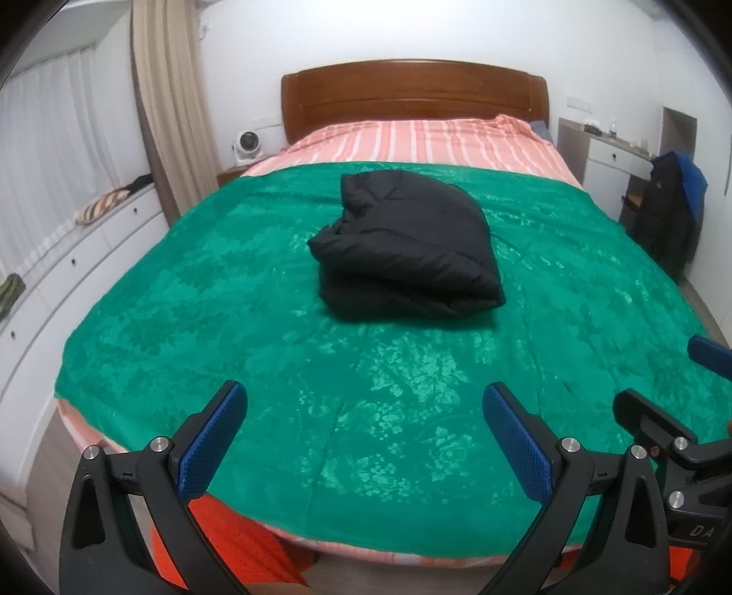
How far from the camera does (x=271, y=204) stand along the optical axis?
76.6cm

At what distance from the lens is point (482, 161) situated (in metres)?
1.169

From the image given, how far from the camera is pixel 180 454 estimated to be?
0.207 ft

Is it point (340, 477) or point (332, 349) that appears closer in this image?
point (340, 477)

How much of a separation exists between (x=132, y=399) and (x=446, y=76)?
2.076m

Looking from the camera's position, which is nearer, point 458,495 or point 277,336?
point 458,495

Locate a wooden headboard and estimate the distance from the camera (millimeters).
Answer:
(411, 95), 1439 millimeters

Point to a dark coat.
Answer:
(668, 214)

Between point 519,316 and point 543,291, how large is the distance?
0.301 ft

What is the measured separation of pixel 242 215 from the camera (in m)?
0.726

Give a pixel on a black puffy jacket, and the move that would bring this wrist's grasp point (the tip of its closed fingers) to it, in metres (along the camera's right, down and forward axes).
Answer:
(406,256), offset (0.048, -0.087, 0.172)

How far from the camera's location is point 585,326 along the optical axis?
1.101 ft

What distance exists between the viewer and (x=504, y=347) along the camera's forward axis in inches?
13.35

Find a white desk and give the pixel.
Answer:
(608,151)

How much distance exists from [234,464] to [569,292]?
55.0 centimetres

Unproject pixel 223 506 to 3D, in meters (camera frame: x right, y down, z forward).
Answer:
(-0.141, 0.204, 0.208)

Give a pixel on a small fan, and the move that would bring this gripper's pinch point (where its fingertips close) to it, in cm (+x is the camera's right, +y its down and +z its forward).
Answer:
(247, 146), offset (-91.8, -129.7, 176.1)

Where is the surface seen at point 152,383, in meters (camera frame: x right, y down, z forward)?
(-0.300, 0.113, 0.314)

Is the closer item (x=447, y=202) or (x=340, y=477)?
(x=340, y=477)

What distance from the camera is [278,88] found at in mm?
1597

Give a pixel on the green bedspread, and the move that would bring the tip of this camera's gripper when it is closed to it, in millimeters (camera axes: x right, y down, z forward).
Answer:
[274, 366], offset (-110, 42, 209)

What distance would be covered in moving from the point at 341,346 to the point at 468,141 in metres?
1.482

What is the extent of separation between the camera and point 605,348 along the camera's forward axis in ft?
0.977
